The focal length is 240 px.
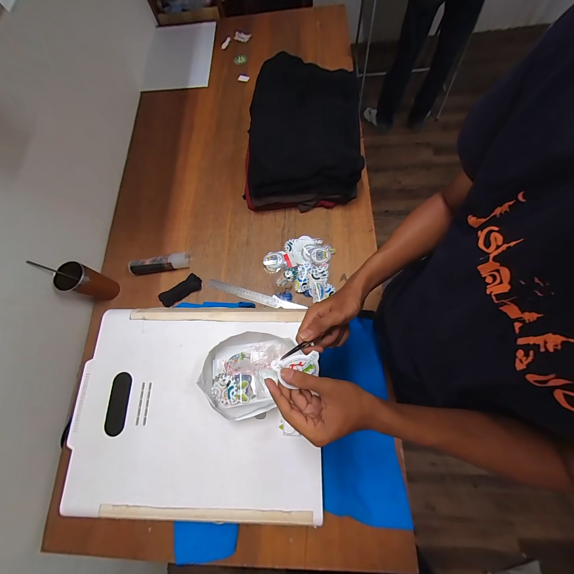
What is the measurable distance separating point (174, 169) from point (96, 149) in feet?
0.713

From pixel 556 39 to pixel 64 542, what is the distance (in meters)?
1.208

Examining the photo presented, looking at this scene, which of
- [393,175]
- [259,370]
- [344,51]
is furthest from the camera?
[393,175]

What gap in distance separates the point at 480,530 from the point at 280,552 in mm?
1210

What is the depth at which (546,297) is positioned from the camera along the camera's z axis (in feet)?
0.735

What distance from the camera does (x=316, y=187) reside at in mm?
748

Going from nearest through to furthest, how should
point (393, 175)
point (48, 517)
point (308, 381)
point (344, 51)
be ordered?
1. point (308, 381)
2. point (48, 517)
3. point (344, 51)
4. point (393, 175)

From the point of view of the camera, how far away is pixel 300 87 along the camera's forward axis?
36.20 inches

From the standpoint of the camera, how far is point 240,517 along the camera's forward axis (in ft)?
1.475

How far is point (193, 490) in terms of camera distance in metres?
0.458

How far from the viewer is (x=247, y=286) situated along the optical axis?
0.747m

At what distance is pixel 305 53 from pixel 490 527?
8.034 feet

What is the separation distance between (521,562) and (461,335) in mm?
1591

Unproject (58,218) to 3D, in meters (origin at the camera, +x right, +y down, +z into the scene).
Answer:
(-0.683, -0.206, 0.731)

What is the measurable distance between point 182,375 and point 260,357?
0.574 feet

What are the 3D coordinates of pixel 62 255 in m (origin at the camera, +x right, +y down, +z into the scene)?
(-0.706, -0.098, 0.768)

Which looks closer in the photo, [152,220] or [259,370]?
[259,370]

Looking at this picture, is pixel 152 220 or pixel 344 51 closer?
pixel 152 220

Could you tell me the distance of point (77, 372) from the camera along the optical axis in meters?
0.736

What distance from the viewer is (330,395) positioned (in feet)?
0.999

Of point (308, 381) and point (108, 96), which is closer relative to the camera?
point (308, 381)

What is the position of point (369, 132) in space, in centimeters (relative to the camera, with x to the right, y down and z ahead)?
(63.8, -119.3, 188.1)

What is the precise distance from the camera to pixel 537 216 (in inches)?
8.77
